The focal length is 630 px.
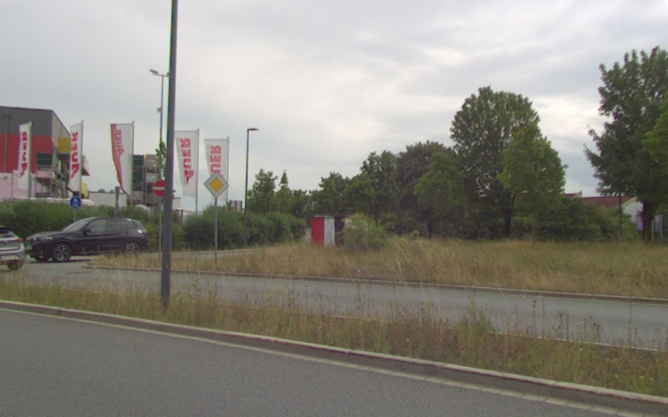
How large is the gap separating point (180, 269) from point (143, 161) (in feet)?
100

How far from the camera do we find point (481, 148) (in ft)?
167

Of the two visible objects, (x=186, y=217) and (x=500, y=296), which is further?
(x=186, y=217)

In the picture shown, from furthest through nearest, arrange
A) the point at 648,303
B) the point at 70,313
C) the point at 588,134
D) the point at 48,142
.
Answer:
the point at 48,142
the point at 588,134
the point at 648,303
the point at 70,313

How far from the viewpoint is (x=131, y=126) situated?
35788mm

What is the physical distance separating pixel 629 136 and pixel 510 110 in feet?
52.1

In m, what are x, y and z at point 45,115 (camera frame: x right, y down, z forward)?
(-25.74, -8.10, 55.72)

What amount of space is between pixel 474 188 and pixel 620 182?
16.6 m

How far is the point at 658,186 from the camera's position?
117ft

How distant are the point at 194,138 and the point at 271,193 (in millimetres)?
8311

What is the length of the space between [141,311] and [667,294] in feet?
29.2

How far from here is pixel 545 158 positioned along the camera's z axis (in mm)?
36558

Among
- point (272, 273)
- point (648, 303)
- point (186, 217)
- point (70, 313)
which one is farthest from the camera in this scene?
point (186, 217)

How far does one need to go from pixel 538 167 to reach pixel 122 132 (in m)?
24.9

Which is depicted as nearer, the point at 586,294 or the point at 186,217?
the point at 586,294

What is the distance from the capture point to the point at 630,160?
124ft

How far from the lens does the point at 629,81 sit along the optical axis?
125 feet

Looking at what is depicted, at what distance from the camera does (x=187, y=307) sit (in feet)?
31.7

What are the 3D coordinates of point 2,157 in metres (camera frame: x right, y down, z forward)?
(-28.98, -4.32, 54.58)

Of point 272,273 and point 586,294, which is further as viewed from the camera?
point 272,273

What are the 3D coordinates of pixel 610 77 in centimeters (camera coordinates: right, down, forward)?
(1656, -765, 3837)

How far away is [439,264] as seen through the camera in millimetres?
16919

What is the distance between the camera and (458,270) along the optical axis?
16.5m
